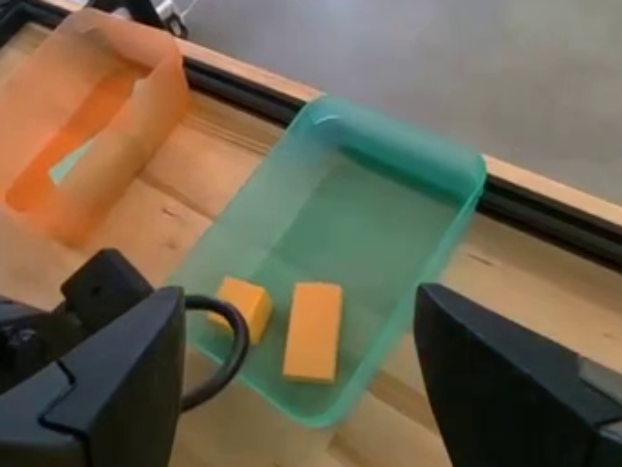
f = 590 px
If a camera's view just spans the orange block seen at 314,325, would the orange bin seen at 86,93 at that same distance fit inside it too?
no

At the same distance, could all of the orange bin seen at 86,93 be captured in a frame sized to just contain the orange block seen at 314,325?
no

